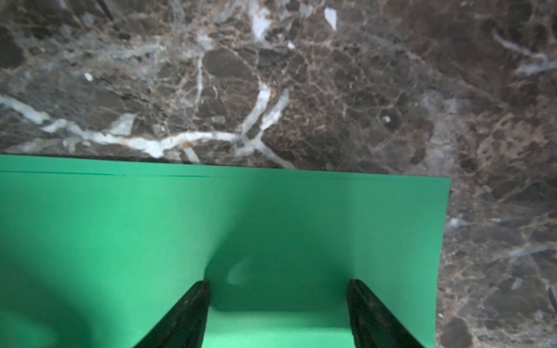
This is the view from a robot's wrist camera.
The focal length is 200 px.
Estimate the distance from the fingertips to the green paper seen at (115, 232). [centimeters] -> 8.2cm.
